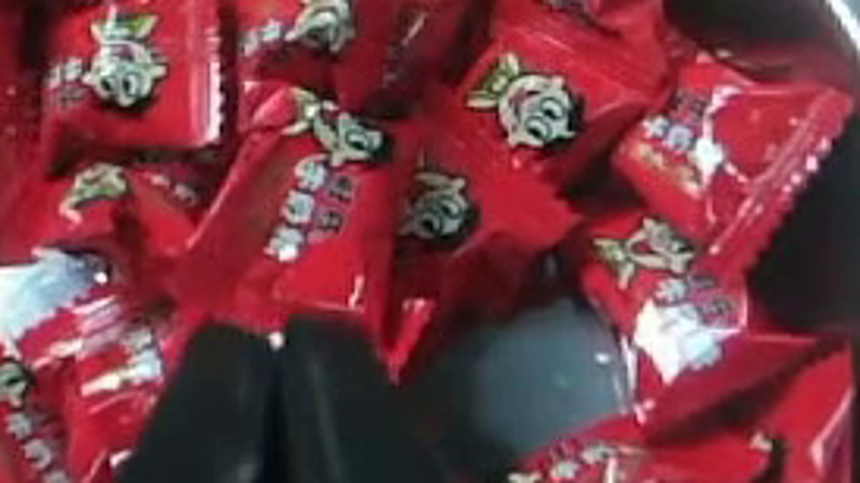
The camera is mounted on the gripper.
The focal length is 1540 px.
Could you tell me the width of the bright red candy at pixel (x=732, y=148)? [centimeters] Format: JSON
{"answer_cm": 2.2}
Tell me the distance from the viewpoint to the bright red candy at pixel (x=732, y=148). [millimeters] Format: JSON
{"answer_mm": 212}
